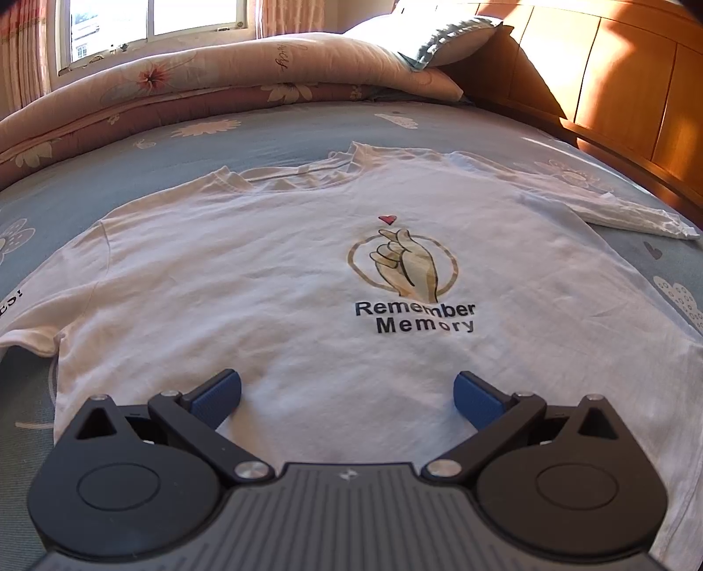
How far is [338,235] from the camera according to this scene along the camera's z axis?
0.251 m

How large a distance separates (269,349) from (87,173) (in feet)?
1.793

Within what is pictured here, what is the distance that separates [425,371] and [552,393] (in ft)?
0.235

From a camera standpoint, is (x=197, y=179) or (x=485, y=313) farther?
(x=197, y=179)

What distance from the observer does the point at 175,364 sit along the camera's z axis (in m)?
0.152

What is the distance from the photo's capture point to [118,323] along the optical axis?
0.541ft

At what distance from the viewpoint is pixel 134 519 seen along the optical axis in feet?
0.125

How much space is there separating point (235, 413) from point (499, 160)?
0.509 m

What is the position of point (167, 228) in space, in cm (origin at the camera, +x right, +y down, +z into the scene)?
(-15.8, -6.0, 25.2)

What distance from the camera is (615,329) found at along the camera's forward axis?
18.0 centimetres

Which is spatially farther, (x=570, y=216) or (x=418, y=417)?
(x=570, y=216)

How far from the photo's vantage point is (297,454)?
124mm

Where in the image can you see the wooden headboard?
(615, 92)

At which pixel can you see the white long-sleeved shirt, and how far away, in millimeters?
(273, 281), 206 millimeters

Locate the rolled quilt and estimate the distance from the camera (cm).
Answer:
(211,84), 63.6 cm

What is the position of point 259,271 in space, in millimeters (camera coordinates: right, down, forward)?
(-59, -17, 214)

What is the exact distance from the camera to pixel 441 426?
135mm

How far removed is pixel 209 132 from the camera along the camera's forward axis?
52.6 centimetres

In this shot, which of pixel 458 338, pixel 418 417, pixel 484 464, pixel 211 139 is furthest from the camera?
pixel 211 139

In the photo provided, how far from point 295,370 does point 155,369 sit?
7.5 cm
